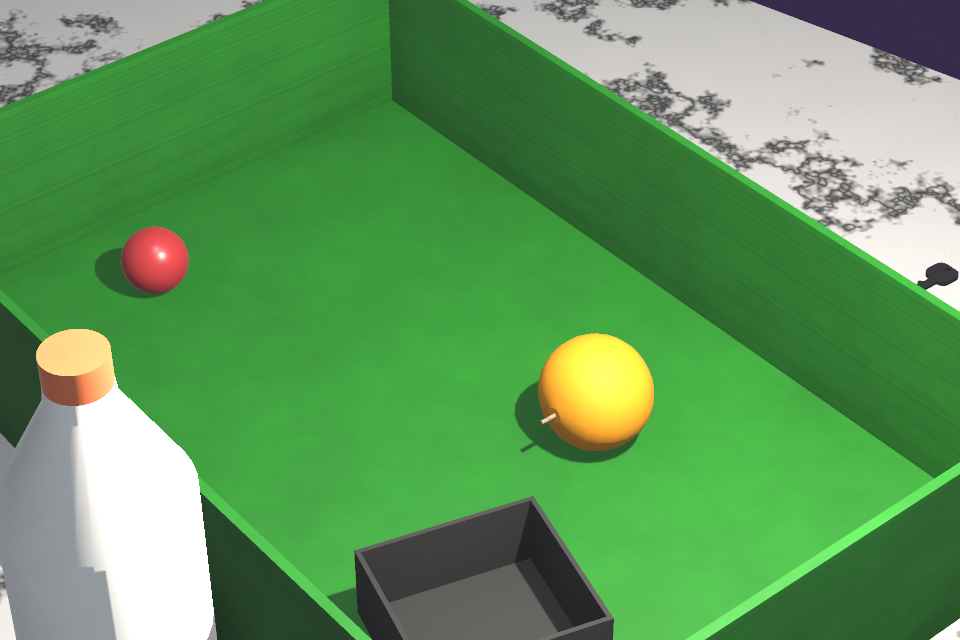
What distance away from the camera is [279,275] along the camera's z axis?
1.454m

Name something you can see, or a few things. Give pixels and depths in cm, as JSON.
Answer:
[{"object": "ball", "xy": [154, 260], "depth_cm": 141.1}]

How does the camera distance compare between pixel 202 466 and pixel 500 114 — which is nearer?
pixel 202 466

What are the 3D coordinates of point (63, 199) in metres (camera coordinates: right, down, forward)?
(-0.269, -0.078, 1.458)

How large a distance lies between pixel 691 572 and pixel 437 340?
24.7cm

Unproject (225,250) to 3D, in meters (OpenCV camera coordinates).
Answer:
(-0.166, -0.045, 1.475)

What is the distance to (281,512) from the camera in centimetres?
128.3

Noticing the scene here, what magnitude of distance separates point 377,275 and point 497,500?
8.79 inches

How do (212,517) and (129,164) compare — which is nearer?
(212,517)

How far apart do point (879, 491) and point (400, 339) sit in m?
0.311

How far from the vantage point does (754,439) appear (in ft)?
4.358

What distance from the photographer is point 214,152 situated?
1.524 meters

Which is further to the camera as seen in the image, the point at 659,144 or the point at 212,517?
the point at 659,144

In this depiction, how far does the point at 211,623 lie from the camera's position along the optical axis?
1.007m

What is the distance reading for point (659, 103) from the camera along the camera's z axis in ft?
5.286

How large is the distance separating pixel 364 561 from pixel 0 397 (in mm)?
266

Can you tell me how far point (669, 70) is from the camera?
1.645 metres

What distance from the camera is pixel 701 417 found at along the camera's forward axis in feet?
4.409
